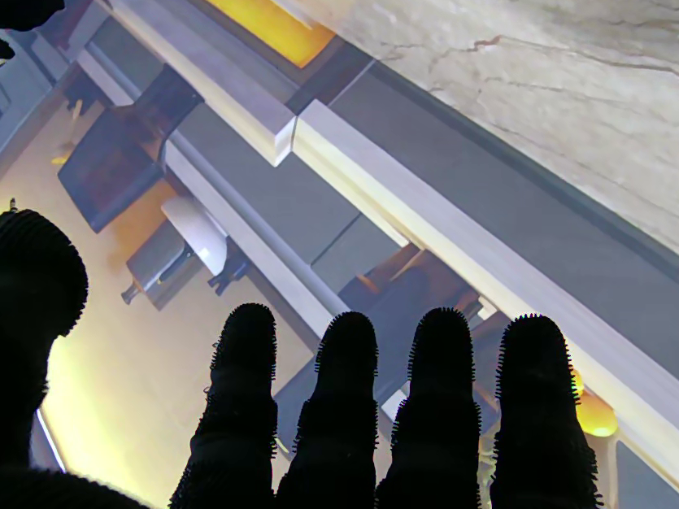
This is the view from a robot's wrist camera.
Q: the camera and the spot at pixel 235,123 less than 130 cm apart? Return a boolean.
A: true
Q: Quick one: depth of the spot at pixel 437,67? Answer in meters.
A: Looks like 0.453 m.
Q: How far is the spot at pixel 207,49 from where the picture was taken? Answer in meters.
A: I'd estimate 0.670 m.
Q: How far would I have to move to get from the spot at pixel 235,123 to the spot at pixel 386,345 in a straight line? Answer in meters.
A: approx 0.367 m
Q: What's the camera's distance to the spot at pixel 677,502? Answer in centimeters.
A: Roughly 33.8 cm from the viewpoint.
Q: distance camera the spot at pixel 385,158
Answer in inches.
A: 20.5 in or so.
